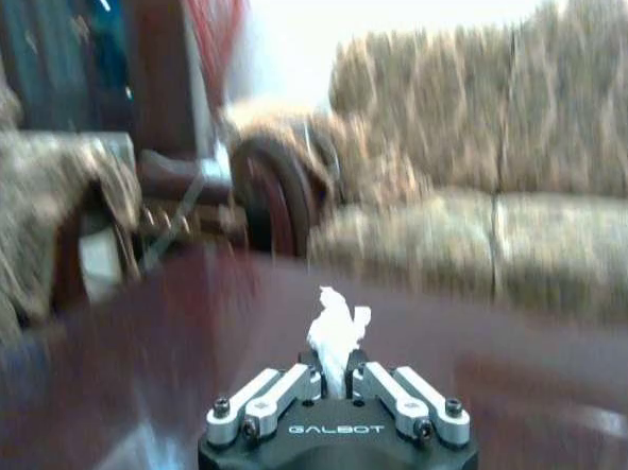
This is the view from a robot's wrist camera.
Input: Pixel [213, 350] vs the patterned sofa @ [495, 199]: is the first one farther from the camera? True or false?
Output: False.
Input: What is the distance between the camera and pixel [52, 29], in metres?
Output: That's 2.242 metres.
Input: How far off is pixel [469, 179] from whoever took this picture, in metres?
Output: Pixel [469, 179] sits about 1.371 metres away.
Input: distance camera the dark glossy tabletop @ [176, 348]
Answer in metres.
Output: 0.443 metres.
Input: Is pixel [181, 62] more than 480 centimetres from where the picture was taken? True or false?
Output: False.
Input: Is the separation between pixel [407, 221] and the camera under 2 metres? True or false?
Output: True.
